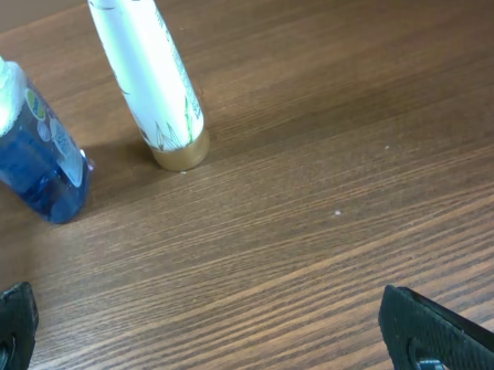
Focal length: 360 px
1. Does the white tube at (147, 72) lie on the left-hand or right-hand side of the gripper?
Left for the white tube at (147, 72).
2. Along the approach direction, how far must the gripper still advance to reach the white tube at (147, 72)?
Still 14.7 centimeters.
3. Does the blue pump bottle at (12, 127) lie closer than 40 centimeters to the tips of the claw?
yes
